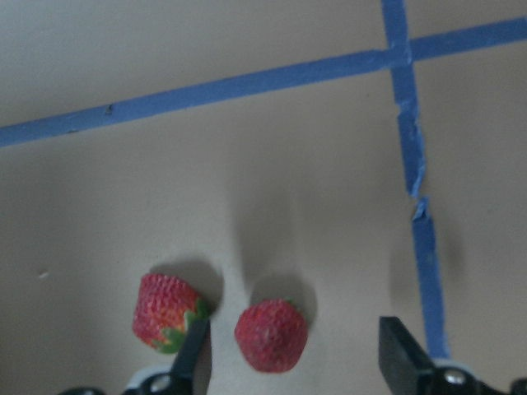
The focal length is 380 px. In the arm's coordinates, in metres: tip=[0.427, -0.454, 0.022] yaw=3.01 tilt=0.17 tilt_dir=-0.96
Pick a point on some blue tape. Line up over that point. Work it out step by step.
Blue tape: at (429, 271)
Going straight down, the gripper lands at: (293, 336)
Error right in the image: about 0.059 m
Error up in the image: about 0.023 m
Image right, in the arm's axes = (cos(yaw), sin(yaw)) = (cos(3.01), sin(3.01)) = (-0.991, 0.131)
Image up, in the arm's axes = (-sin(yaw), cos(yaw)) = (-0.131, -0.991)
Move = error right * image right + error up * image up = 0.059 * (-0.991, 0.131) + 0.023 * (-0.131, -0.991) = (-0.061, -0.015) m
New position = tip + move = (0.427, -0.454) + (-0.061, -0.015) = (0.366, -0.469) m
Length of the move = sqrt((-0.061)^2 + (-0.015)^2) = 0.063 m
Lined up before the move (within 0.02 m)? 0.063 >= 0.02, so no
